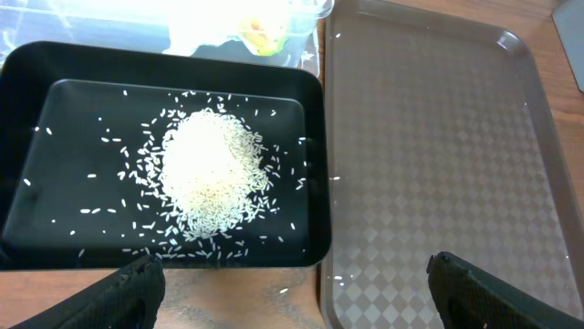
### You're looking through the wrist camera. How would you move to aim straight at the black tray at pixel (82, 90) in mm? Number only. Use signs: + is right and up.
-205, 12

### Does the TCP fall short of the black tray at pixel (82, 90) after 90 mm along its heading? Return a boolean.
True

